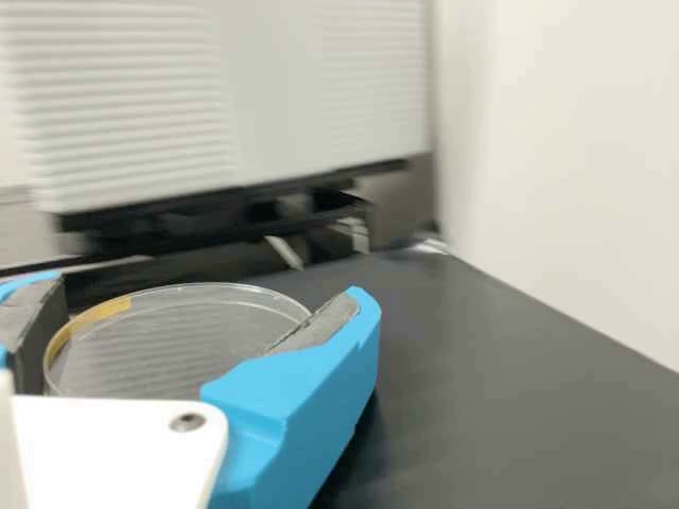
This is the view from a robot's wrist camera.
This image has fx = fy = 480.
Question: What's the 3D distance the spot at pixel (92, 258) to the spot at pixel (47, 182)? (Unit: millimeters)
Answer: 97

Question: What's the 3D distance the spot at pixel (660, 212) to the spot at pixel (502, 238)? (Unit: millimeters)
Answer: 139

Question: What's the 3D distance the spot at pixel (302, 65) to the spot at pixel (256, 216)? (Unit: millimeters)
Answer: 136

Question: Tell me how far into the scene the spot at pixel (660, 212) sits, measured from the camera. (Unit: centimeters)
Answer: 29.5

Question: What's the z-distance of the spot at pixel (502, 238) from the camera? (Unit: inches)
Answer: 16.7

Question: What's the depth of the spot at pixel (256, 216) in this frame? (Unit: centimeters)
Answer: 42.3

